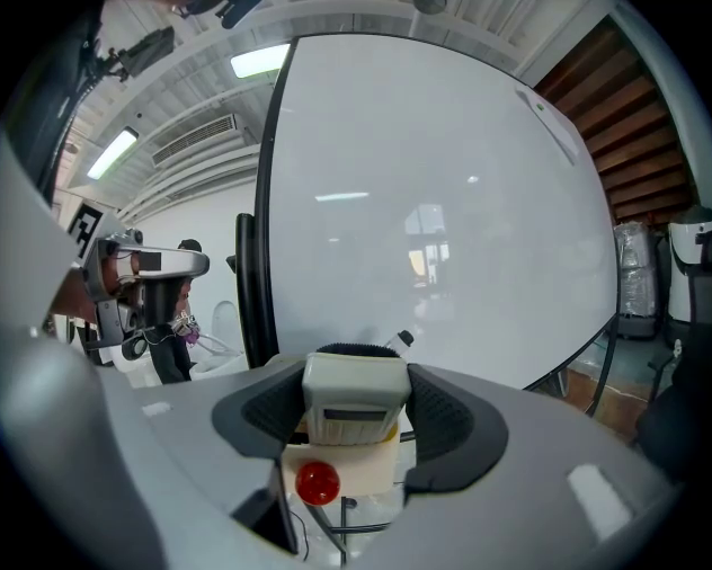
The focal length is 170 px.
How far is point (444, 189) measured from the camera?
0.196m

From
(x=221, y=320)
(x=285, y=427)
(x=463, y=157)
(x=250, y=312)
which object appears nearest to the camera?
(x=285, y=427)

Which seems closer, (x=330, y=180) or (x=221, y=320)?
(x=330, y=180)

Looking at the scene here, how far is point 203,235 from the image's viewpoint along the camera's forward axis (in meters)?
1.874

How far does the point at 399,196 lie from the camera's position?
0.193 metres

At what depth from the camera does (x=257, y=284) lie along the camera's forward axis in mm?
179

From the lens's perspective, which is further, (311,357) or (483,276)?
(483,276)

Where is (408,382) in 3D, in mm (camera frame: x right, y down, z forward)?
(25, 48, 74)

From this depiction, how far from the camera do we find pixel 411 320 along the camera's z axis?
195 millimetres

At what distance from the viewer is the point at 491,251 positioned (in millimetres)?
201

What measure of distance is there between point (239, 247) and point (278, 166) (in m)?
0.117

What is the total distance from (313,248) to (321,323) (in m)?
0.087

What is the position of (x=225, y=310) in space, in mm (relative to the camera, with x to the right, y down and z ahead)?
(-1479, 294, 1652)

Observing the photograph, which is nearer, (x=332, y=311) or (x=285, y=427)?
(x=285, y=427)

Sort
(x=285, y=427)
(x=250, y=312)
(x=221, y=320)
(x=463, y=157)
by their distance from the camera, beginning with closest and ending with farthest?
(x=285, y=427), (x=250, y=312), (x=463, y=157), (x=221, y=320)

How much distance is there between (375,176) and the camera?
19.1 cm

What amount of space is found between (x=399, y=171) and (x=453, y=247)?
121 mm

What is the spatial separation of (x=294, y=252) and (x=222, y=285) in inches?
91.84

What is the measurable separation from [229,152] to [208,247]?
4.121ft

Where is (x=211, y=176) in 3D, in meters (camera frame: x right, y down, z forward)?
(-1.941, -1.447, 1.619)

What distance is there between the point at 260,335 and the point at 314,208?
0.161 m

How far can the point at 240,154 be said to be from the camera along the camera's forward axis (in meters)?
1.445

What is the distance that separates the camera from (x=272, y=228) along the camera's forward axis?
7.27 inches
